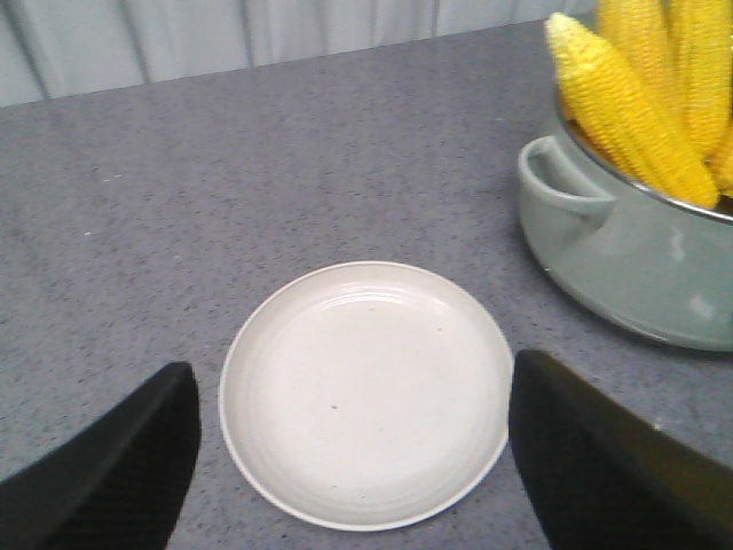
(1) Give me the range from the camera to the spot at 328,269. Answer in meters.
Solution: 0.447 meters
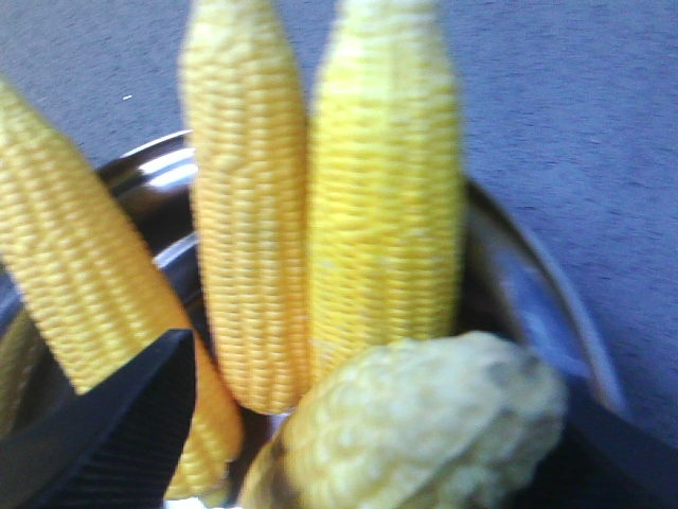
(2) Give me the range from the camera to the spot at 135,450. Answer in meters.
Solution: 0.087 meters
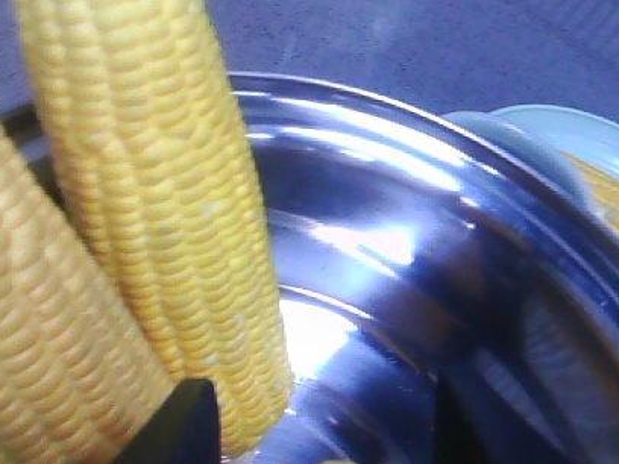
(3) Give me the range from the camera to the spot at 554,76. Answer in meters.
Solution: 0.547 meters
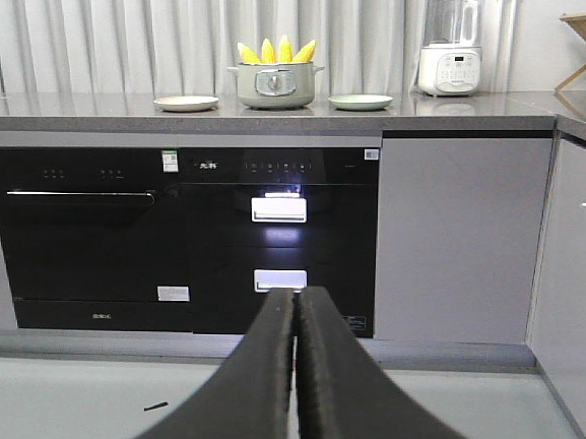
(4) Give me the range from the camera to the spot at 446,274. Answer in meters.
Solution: 1.529 meters
